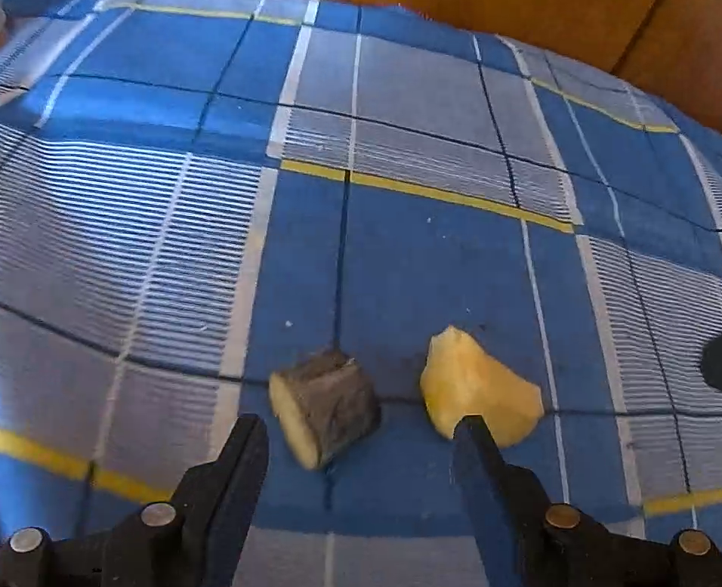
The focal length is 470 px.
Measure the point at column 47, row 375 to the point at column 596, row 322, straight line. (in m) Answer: approximately 0.240 m
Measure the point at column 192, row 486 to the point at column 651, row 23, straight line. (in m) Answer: approximately 0.527 m
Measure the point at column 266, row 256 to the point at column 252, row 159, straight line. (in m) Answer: approximately 0.057 m
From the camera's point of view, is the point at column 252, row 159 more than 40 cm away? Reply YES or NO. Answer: NO
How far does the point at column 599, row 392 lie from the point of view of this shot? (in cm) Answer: approximately 19.2 cm
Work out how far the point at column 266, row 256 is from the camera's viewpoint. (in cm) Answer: approximately 18.9 cm
